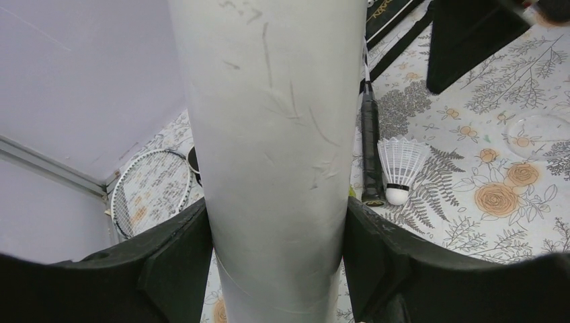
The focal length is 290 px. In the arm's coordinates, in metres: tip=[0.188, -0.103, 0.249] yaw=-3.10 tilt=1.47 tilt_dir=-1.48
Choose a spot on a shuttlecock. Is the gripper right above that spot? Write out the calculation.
Shuttlecock: at (402, 153)
Going straight down, the gripper lands at: (282, 201)
Gap right in the picture ≈ 0.065 m
Gap up in the picture ≈ 0.134 m
Picture right, in the arm's axes = (cos(yaw), sin(yaw)) = (cos(-3.10), sin(-3.10)) = (-0.999, -0.042)
Picture up, in the arm's axes = (-sin(yaw), cos(yaw)) = (0.042, -0.999)
Move = gap right × picture right + gap up × picture up = 0.065 × (-0.999, -0.042) + 0.134 × (0.042, -0.999) = (-0.059, -0.137) m
Target = tip + move = (0.188, -0.103) + (-0.059, -0.137) = (0.129, -0.240) m
Length of the move = √((-0.059)² + (-0.137)²) = 0.149 m
Lined up (within 0.02 m)? 0.149 ≥ 0.02, so no
